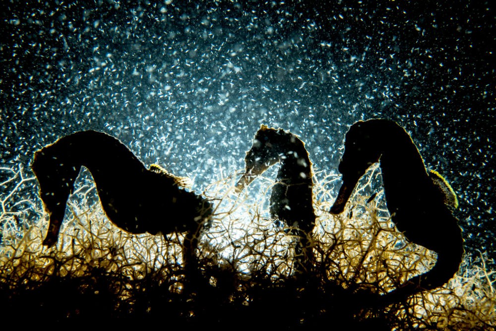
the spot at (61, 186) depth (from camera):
4 inches
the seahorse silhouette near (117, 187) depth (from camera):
4 inches
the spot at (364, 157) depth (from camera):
4 inches
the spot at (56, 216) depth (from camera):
4 inches
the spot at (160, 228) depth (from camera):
4 inches
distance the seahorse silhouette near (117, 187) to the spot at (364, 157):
3 inches
